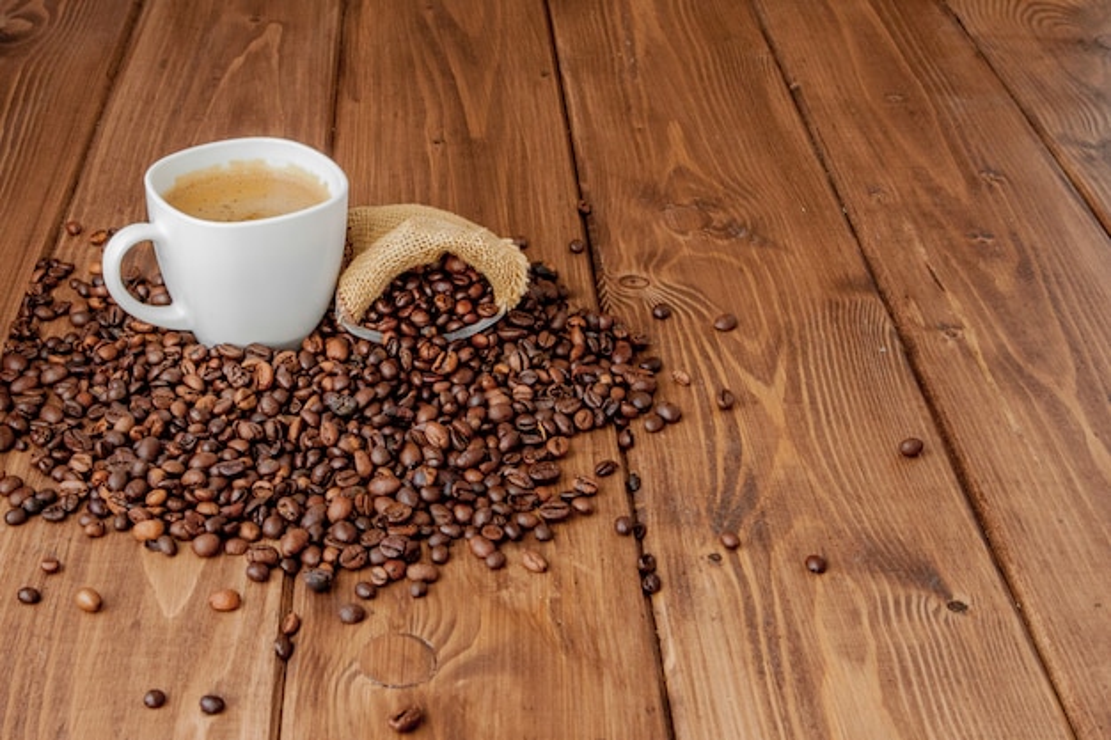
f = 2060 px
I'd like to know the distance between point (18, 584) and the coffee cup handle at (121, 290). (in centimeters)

around 14 cm

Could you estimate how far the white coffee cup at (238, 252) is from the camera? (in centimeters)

around 83 cm

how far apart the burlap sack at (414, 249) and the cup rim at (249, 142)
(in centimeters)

around 8 cm

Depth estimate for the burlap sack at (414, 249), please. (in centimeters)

around 87 cm

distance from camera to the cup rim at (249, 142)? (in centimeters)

around 88 cm

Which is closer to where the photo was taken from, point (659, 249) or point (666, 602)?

point (666, 602)

